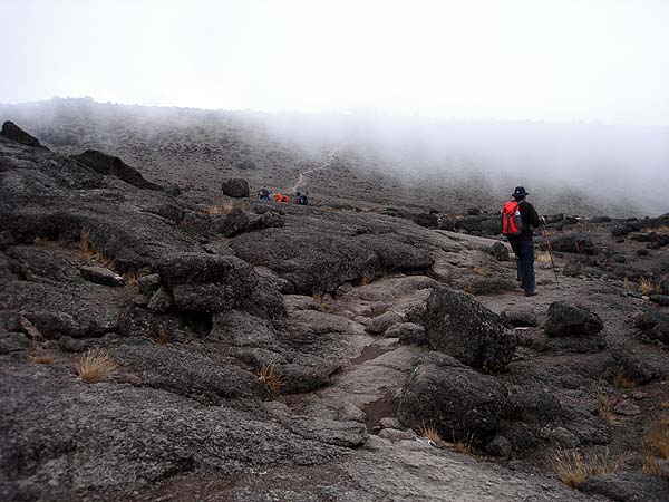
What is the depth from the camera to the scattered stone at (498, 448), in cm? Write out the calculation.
Opposite edges: (484, 448), (511, 448)
Real size across the line of sight ≈ 32.9 cm
Size in the image = 511 - 484 = 27 px
Focal length ≈ 480 px
Depth = focal length * real size / size in the image = 480 * 32.9 / 27 = 584.9 cm
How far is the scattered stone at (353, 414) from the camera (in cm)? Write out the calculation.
Opposite edges: (337, 411), (366, 414)
Real size across the line of sight ≈ 36.2 cm
Size in the image = sqrt((366 - 337)^2 + (414 - 411)^2) = 29 px
Depth = focal length * real size / size in the image = 480 * 36.2 / 29 = 599.2 cm
